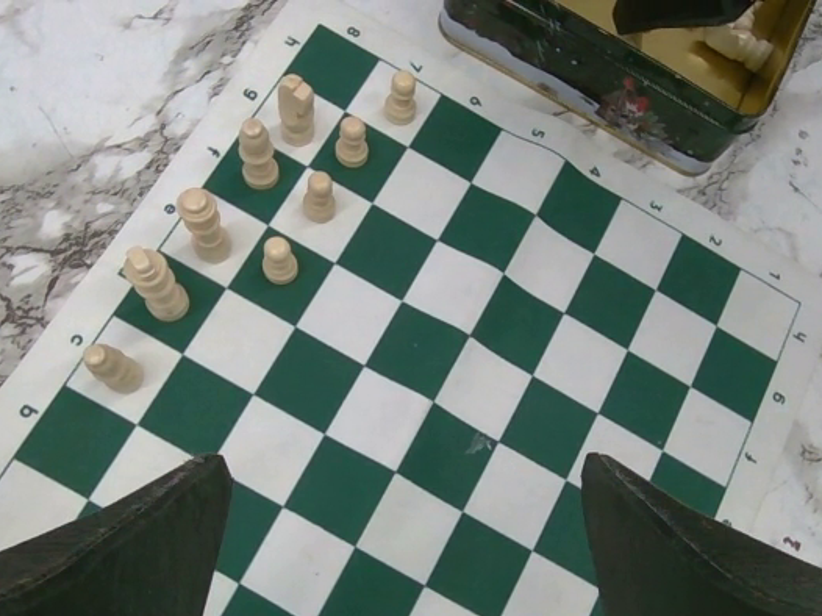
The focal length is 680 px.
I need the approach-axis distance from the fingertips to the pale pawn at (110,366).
9.8cm
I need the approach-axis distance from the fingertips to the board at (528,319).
15.8cm
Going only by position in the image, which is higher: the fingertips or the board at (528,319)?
The board at (528,319)
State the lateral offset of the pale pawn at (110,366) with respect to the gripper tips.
12.2cm to the left
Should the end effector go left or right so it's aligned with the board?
Right
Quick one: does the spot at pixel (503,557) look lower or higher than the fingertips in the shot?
Lower
